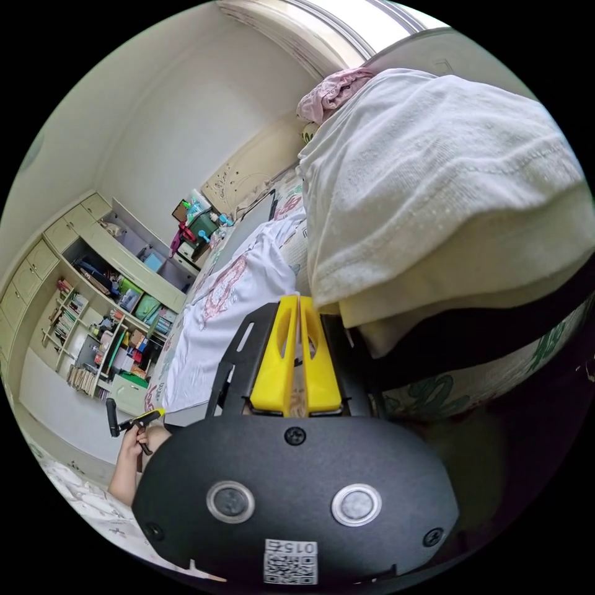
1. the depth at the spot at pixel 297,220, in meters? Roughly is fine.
The camera is 1.07 m from the spot at pixel 297,220.
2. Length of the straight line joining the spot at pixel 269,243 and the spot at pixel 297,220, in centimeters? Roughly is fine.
Best guess: 25 cm.
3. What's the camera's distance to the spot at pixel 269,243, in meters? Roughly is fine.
Estimated at 1.03 m.
